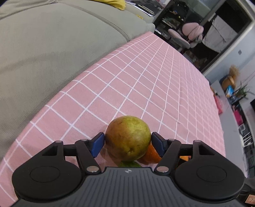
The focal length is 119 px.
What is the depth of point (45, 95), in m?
0.18
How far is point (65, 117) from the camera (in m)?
0.17
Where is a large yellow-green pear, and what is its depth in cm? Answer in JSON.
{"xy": [127, 137], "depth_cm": 12.5}
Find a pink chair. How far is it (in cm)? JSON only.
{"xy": [188, 36], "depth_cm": 167.7}
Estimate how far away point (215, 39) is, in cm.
210.3
